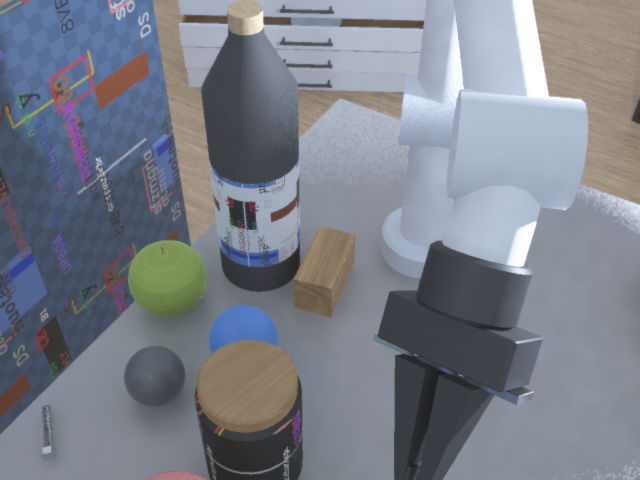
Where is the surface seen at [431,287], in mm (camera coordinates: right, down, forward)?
(71, 30, 486)

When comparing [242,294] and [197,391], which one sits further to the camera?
[242,294]

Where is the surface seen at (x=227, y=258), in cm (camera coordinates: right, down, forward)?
(-9.8, 2.0, 81.5)

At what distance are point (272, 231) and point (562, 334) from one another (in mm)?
319

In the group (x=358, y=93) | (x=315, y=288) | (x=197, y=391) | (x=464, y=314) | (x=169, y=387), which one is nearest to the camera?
(x=464, y=314)

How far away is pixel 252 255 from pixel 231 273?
0.05m

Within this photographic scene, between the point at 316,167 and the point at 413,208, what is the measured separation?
0.697 ft

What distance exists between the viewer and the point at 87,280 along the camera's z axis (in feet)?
4.29

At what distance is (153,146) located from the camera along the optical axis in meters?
1.33

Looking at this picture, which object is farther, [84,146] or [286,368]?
[84,146]

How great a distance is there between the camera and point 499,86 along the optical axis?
483 millimetres

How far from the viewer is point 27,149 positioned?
1072mm

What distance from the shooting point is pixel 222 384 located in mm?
591

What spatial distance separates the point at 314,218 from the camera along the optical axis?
0.91 metres

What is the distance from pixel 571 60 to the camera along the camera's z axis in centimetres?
265.6

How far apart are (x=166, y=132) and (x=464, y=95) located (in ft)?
3.11

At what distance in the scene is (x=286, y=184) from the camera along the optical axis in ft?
2.43
